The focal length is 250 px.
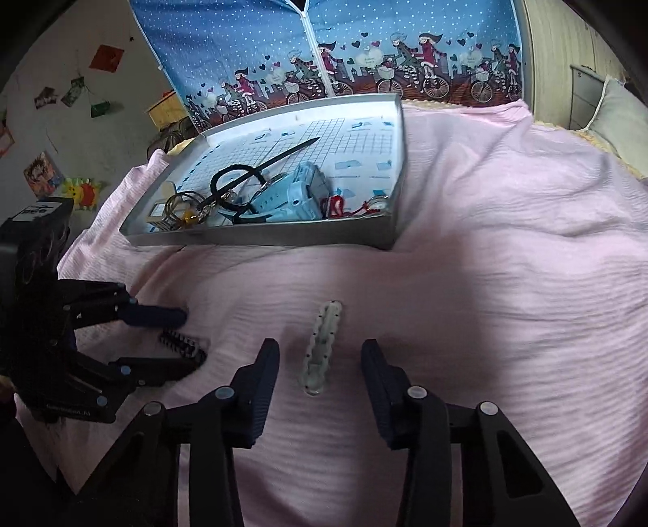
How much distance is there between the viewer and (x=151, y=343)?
162mm

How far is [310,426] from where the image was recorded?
10.5 centimetres

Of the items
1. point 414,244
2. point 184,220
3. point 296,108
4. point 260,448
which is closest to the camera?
point 260,448

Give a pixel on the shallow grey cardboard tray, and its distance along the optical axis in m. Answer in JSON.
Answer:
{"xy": [259, 237], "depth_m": 0.180}

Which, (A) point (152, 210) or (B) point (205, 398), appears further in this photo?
(A) point (152, 210)

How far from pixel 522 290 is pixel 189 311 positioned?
0.229 m

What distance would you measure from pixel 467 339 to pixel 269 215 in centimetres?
15.0

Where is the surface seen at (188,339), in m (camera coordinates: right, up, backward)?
(-0.094, -0.040, -0.158)

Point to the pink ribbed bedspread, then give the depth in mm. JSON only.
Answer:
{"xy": [486, 251], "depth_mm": 127}

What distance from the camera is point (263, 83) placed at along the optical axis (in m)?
0.751

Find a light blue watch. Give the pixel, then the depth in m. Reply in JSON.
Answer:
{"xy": [300, 199], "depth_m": 0.159}

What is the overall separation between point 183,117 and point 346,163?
60.22 inches

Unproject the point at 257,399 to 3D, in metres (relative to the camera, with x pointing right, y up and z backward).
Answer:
(-0.021, -0.040, -0.076)

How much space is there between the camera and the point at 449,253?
0.451ft

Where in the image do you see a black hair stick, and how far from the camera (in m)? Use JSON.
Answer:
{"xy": [289, 152], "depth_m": 0.258}

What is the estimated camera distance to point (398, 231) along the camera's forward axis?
158 mm

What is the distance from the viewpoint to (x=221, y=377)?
134 mm

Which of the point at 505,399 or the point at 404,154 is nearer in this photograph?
the point at 505,399

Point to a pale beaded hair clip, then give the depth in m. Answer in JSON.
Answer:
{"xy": [322, 345], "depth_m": 0.130}

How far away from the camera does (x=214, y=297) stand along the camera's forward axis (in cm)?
17.3

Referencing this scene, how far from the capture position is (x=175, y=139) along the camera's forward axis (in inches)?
40.25

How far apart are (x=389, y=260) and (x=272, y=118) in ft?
1.051
